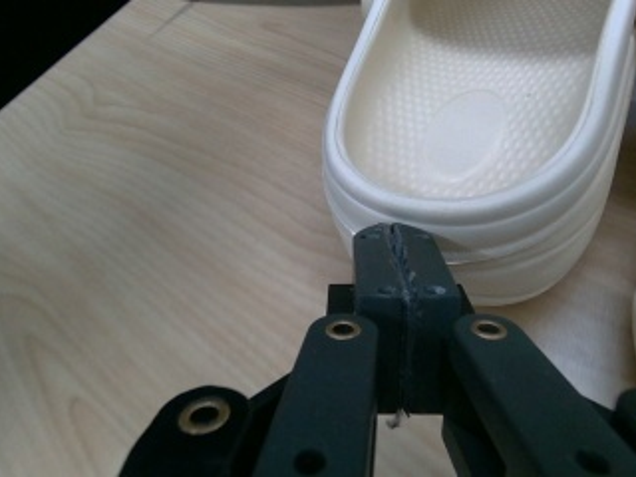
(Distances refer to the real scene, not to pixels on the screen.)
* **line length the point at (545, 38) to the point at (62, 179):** 27cm
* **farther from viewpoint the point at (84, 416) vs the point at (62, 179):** the point at (62, 179)
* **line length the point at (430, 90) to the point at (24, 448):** 22cm
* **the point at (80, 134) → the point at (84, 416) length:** 19cm
